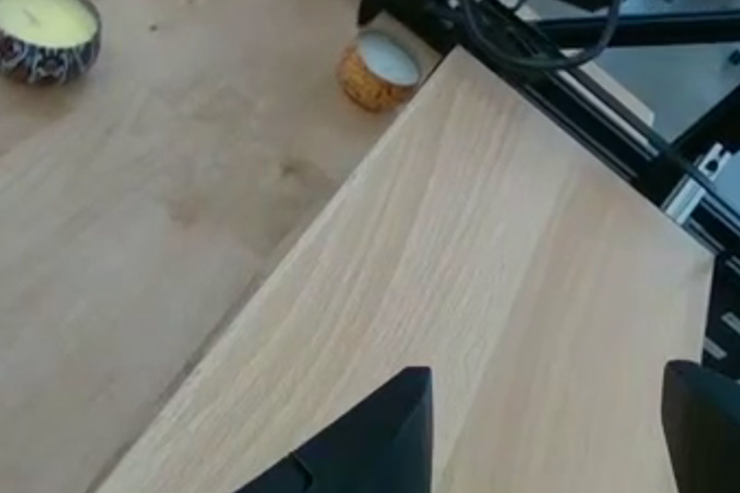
Keeping the camera still, which direction would the wooden board at (487, 267) have to move to be centred left-to-right in the image? Answer left or right.
Answer: Left
Would the fingertips undershoot the level of the wooden board at (487, 267) were the gripper moved 36 centimetres forward along its axis?
Answer: Nope
